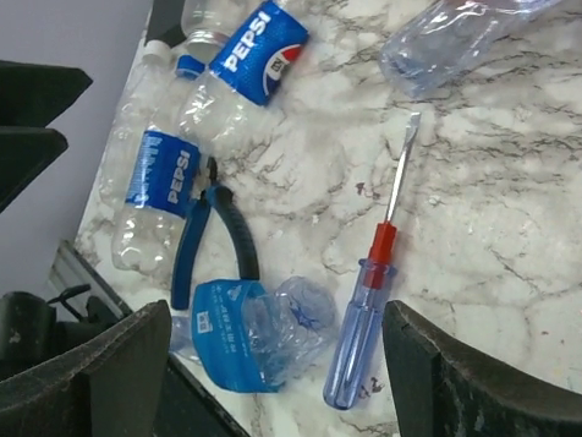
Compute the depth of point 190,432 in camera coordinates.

I'd estimate 42.0 cm.

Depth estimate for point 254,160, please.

About 44.6 cm from the camera.

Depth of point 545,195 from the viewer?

Maybe 25.1 cm.

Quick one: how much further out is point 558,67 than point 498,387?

Just about 18.5 cm.

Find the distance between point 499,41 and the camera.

Approximately 29.3 cm.

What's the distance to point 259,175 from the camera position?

I'd say 43.4 cm.

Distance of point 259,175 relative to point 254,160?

The distance is about 1.9 cm.

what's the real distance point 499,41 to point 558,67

Estimated: 4.4 cm.

